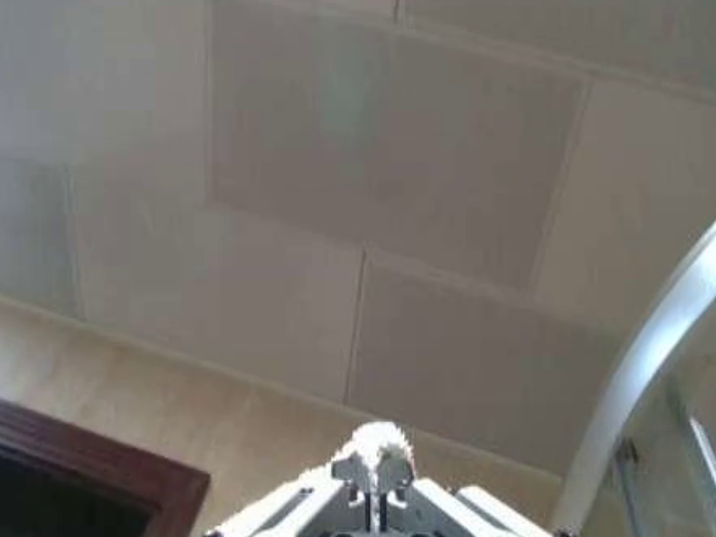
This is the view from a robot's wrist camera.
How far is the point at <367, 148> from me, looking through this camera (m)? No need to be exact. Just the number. 0.89
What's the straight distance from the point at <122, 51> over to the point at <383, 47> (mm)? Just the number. 465
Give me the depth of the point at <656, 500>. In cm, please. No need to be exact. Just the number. 46
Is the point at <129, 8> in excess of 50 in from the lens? no
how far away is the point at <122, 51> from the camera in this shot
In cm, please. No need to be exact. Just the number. 93
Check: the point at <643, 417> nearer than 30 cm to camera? no
